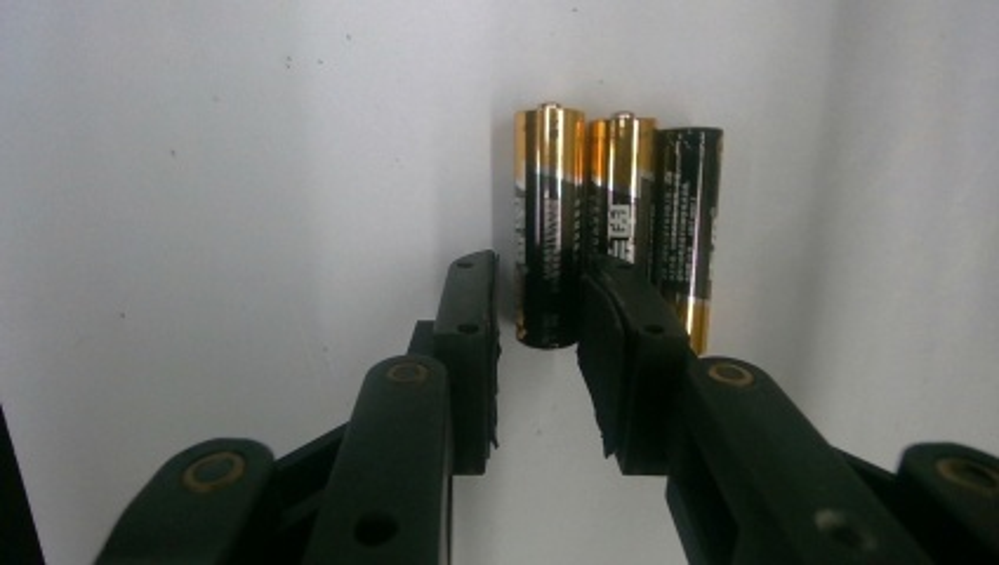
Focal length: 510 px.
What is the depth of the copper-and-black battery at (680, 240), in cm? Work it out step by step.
Real size ≈ 1.1 cm
Opposite edges: (658, 240), (712, 240)
Apparent size = 712 − 658 = 54 px
Distance from the camera = focal length × real size / apparent size = 510 × 1.1 / 54 = 10.4 cm
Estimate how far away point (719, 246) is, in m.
0.122
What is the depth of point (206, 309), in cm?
11.3
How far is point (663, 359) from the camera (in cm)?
7.1
